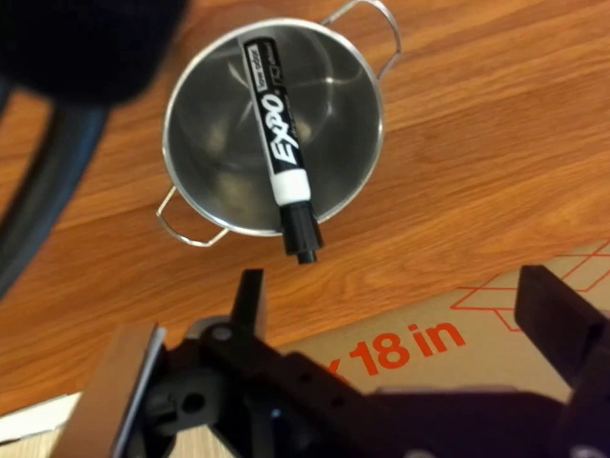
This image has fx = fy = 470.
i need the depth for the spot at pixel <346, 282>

35.1 centimeters

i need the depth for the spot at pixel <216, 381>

10.7 centimeters

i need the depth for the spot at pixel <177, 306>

32.8 centimeters

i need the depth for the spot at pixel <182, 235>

29.7 centimeters

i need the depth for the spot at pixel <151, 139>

25.9 centimeters

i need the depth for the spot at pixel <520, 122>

30.8 centimeters

